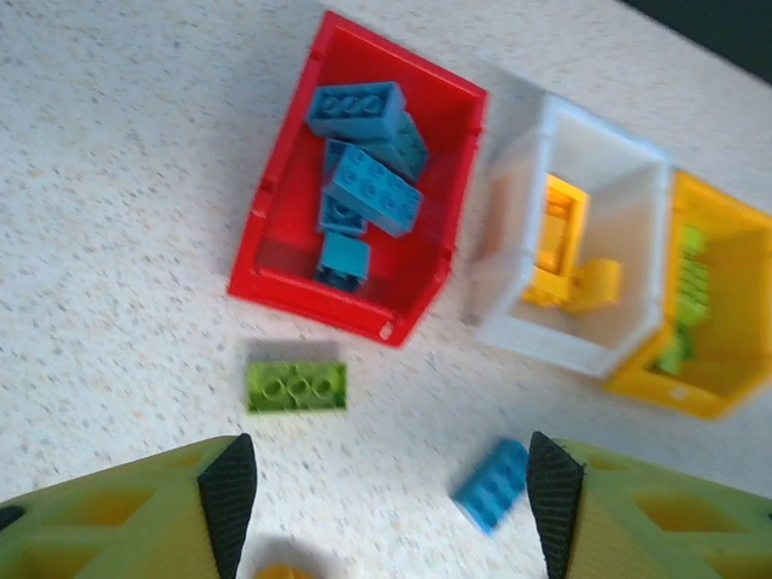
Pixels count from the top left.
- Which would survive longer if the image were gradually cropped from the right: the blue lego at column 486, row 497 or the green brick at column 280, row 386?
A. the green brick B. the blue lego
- A
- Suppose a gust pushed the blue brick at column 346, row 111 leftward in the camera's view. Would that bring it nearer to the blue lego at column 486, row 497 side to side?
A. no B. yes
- A
